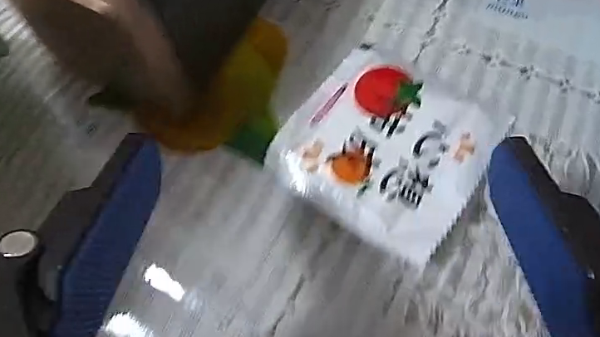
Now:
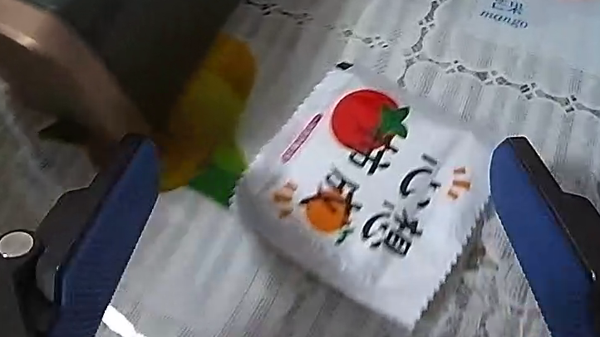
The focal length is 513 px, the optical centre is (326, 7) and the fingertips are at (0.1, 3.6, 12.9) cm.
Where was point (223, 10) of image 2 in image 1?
out of view
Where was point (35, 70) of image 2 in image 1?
[98, 37]
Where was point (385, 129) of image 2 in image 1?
[402, 99]
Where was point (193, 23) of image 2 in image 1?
[233, 6]
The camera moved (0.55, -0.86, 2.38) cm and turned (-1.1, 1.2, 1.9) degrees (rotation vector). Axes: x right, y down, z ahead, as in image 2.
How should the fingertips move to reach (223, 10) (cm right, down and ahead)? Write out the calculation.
In image 1: out of view, so can't triangulate
Depth ≈ 17.1 cm
Right of the camera = (x - centre x) * depth / focal length = (223 - 326) * 17.1 / 513 = -3.4 cm
Down from the camera = (y - centre y) * depth / focal length = (10 - 7) * 17.1 / 513 = 0.1 cm
Offset = (right, down, depth) - fingertips = (-3.4, 0.1, 17.1) - (0.1, 3.6, 12.9) = (-3.5, -3.5, 4.2) cm
Between the fingers? no
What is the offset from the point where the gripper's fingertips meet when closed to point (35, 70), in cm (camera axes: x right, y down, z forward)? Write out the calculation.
In image 1: (98, 37)
Lens distortion: too large to triangulate
Depth ≈ 12.0 cm
Right of the camera ≈ -7.7 cm
Down from the camera ≈ 1.7 cm
Offset = (right, down, depth) - fingertips = (-7.7, 1.7, 12.0) - (0.1, 3.6, 12.9) = (-7.8, -1.9, -0.9) cm
Between the fingers? no
